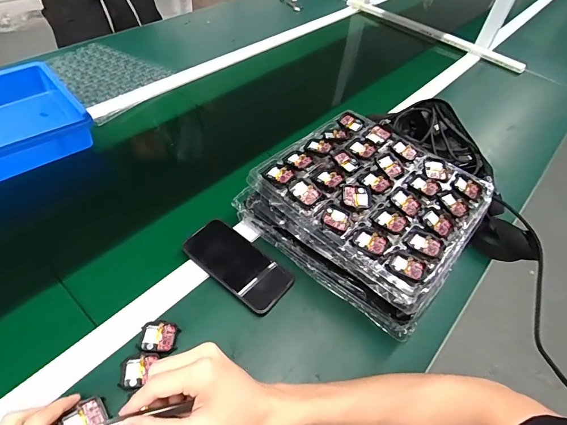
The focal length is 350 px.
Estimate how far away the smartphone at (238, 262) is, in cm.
50.4
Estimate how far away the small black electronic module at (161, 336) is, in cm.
44.0
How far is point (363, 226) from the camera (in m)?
0.52
